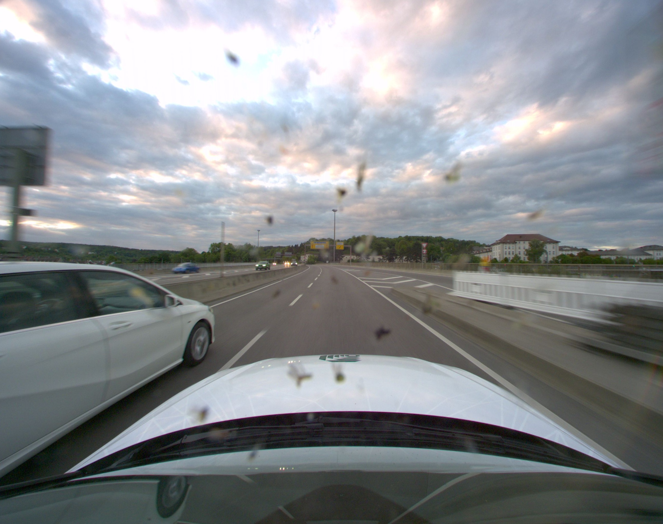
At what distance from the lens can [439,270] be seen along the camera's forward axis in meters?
26.8

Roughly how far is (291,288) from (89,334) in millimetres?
12553

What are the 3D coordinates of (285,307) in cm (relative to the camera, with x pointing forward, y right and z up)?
(852, -176, -158)

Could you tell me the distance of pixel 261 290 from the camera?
13858mm

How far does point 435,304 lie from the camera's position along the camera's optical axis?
6882 millimetres

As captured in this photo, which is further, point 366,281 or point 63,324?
point 366,281

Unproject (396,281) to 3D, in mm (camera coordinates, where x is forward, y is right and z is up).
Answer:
(18628, 4551, -1524)

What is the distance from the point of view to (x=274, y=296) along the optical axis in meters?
11.3

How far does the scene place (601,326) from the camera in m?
3.17

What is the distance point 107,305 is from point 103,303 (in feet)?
0.35

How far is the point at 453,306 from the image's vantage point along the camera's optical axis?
21.3 feet

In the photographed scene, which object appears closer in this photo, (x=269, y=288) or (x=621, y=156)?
(x=621, y=156)

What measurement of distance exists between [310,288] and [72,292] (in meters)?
12.5

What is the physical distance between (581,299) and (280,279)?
20.0 m

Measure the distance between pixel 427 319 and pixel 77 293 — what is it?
644 cm

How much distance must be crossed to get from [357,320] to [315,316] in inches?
52.2

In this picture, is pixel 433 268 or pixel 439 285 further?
pixel 433 268

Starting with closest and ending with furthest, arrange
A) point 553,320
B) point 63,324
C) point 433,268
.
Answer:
point 63,324
point 553,320
point 433,268

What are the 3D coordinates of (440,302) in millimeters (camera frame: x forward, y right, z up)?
(7151, 3007, -1195)

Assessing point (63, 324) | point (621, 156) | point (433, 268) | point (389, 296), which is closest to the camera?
point (63, 324)

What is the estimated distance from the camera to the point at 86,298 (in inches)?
89.2

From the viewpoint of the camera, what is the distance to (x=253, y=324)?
622 centimetres

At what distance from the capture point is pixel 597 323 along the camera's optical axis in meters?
3.28
